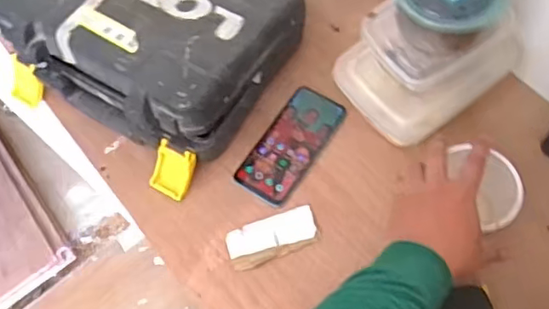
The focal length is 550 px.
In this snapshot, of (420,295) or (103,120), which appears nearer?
(420,295)

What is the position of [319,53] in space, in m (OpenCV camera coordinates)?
(0.063, -0.140, 0.762)

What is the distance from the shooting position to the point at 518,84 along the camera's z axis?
70.5 centimetres

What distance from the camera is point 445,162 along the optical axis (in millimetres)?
571

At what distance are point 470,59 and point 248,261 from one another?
34.3 centimetres

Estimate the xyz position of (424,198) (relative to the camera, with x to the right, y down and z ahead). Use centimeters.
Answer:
(14.8, 4.4, 54.2)

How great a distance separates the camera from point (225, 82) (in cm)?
62.6

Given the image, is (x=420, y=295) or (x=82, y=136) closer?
(x=420, y=295)

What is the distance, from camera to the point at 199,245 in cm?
67.2

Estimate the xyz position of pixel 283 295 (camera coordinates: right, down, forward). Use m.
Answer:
(0.010, 0.163, 0.637)

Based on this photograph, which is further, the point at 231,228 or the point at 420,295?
the point at 231,228

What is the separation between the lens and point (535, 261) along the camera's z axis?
0.615 meters

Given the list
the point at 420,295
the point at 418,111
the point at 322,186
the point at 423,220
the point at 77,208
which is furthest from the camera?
the point at 77,208

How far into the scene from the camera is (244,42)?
0.640 meters

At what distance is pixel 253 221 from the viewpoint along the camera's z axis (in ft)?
2.216

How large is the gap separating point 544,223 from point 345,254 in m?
0.233

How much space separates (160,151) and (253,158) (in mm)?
116

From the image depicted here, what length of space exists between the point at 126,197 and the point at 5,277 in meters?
0.945

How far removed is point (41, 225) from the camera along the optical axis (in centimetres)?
148.8

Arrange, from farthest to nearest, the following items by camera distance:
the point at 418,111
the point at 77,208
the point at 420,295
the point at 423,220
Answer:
the point at 77,208 > the point at 418,111 > the point at 423,220 > the point at 420,295

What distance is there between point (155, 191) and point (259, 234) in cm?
14.2

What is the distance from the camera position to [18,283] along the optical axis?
143.9cm

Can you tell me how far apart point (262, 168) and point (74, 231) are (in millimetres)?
1067
